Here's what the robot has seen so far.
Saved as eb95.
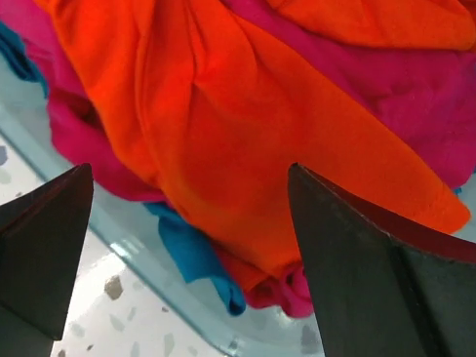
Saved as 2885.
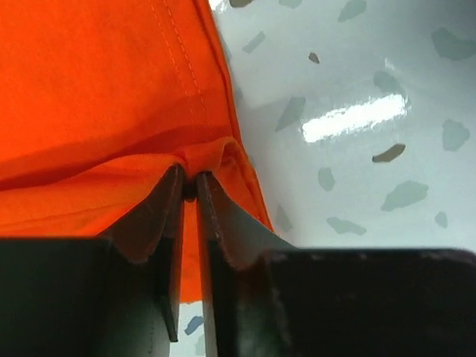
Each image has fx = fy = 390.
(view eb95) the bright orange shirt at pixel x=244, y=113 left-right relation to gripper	Right.
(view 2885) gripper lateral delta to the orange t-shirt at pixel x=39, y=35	Left: 6.7cm.
